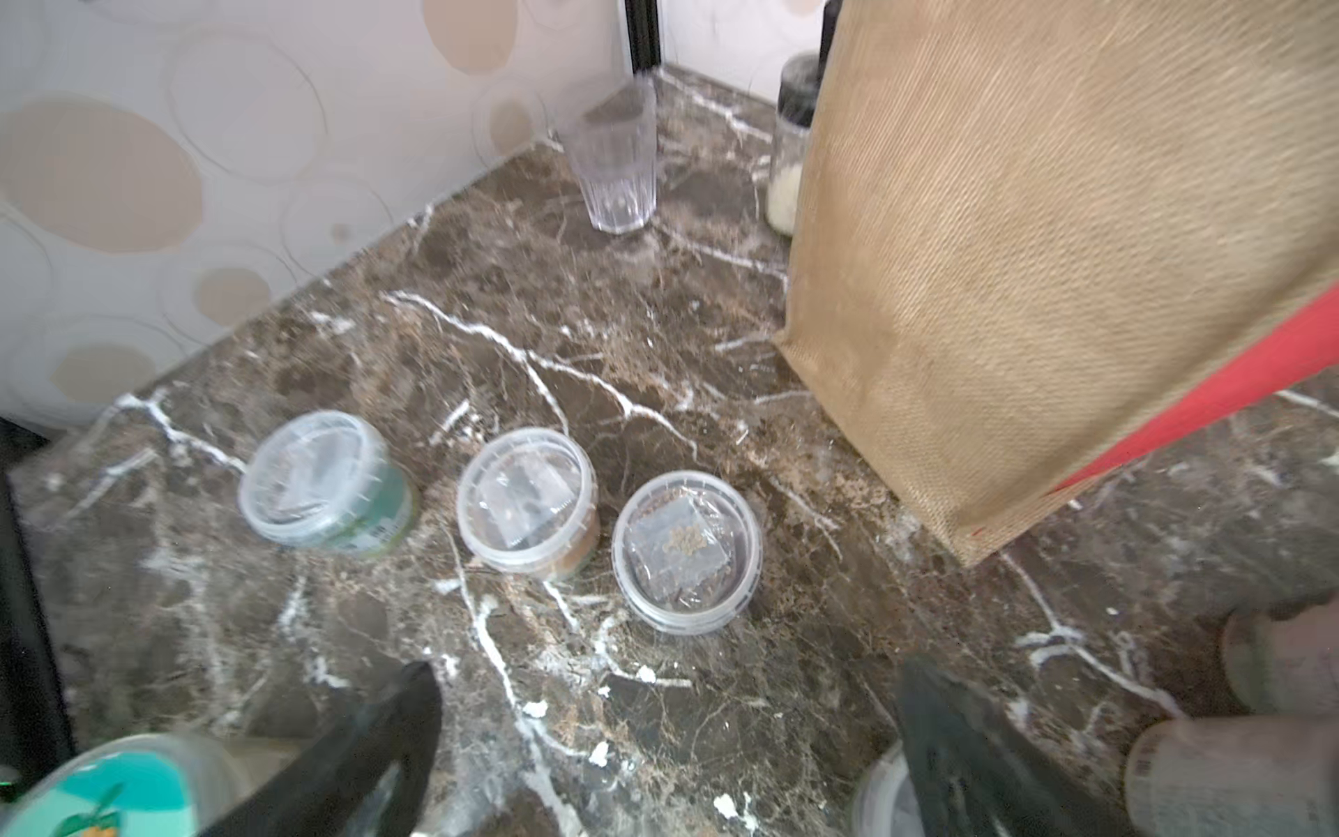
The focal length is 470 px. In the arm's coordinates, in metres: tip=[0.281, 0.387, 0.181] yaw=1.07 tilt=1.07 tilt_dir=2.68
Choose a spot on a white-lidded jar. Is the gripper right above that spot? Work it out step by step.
White-lidded jar: pixel (685, 530)
Going straight down, the gripper lands at: (693, 730)
Error right in the image ≈ 0.000 m
Error up in the image ≈ 0.073 m
Image right, in the arm's axes = (cos(yaw), sin(yaw)) = (cos(1.07), sin(1.07)) = (0.480, 0.877)
Image up, in the arm's axes = (-sin(yaw), cos(yaw)) = (-0.877, 0.480)
Move = error right × image right + error up × image up = 0.000 × (0.480, 0.877) + 0.073 × (-0.877, 0.480) = (-0.064, 0.035) m
Target = tip + move = (0.281, 0.387) + (-0.064, 0.035) = (0.217, 0.422) m
Length of the move = √((-0.064)² + 0.035²) = 0.073 m
Lined up (within 0.02 m)? 0.073 ≥ 0.02, so no
